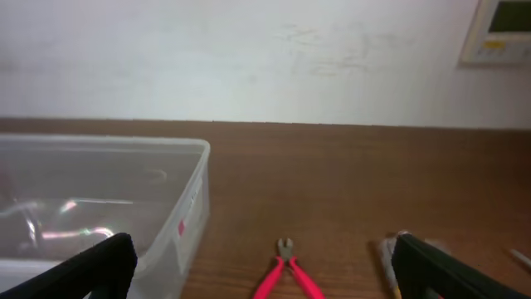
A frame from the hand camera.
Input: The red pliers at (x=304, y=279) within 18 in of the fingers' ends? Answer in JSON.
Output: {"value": true}
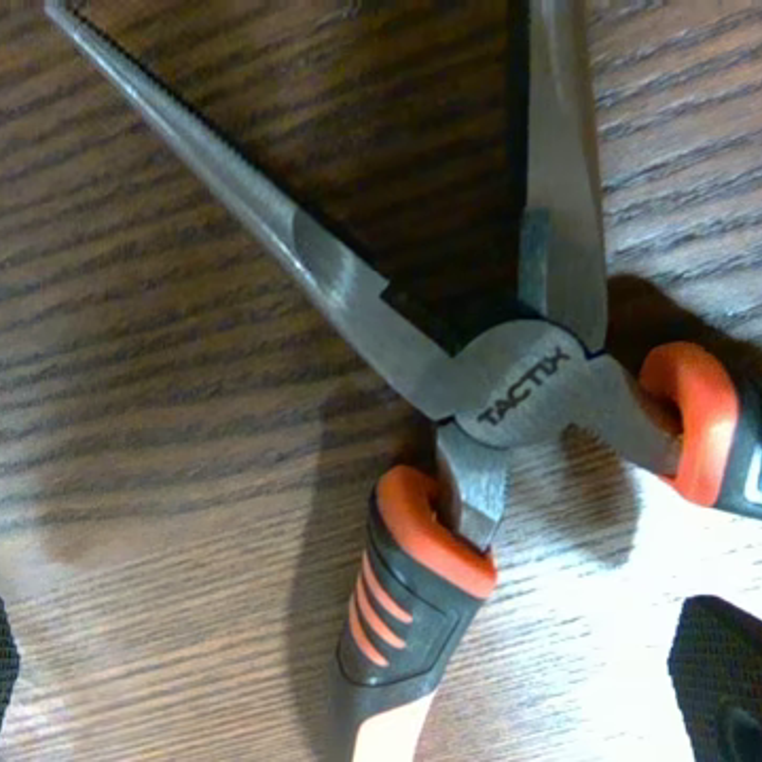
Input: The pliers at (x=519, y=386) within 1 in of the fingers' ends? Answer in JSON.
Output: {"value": false}
